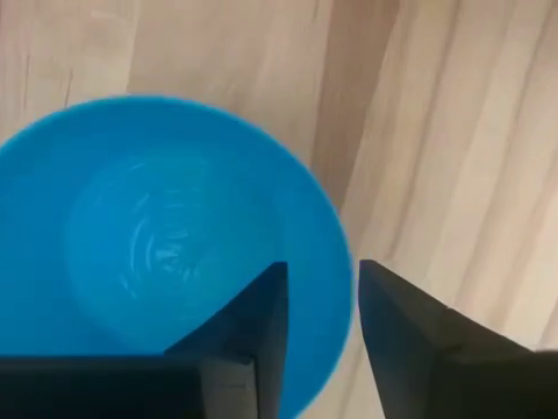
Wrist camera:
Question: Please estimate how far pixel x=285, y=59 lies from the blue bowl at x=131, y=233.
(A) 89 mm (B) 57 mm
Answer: A

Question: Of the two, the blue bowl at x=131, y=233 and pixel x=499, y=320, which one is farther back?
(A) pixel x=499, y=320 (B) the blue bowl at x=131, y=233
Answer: A

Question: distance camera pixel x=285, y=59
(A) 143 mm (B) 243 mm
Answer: A

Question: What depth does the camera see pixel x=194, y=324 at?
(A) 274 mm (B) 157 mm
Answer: B

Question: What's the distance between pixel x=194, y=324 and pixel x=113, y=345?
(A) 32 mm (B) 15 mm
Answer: A

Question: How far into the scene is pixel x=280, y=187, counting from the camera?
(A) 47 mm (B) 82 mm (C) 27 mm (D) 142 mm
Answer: D

